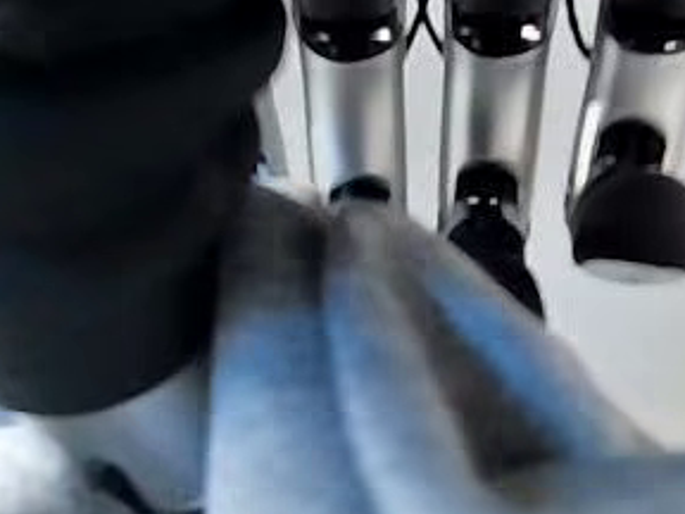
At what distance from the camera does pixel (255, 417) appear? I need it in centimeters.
~7.6 centimeters
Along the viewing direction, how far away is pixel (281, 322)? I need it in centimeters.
~8.4 centimeters
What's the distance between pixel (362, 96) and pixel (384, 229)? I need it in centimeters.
~6.7 centimeters
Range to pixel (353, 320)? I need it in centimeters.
~8.1 centimeters
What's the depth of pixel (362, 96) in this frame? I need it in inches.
~6.0 inches
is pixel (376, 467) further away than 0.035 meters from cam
yes
